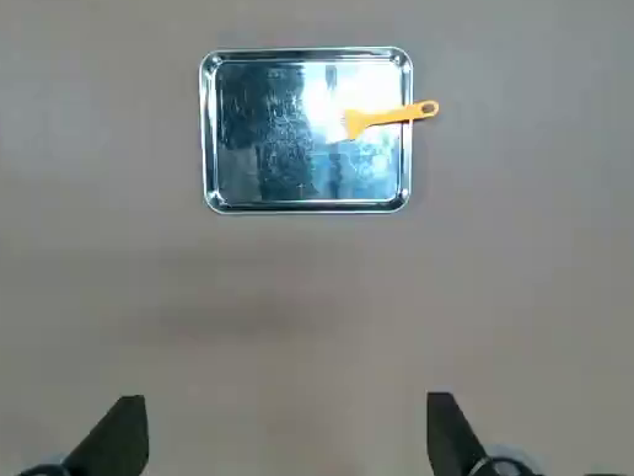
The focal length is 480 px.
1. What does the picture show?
A shiny metal tray on a plain surface with a yellow-orange utensil lying across its right edge, and two dark gripper fingers at the bottom.
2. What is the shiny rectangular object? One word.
Tray
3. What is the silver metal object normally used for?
It is used for holding or carrying items such as food or tools.
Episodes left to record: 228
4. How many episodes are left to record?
228 episodes
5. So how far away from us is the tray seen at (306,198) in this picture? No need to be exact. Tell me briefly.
The depth of the tray seen at (306,198) is 63 centimeters.
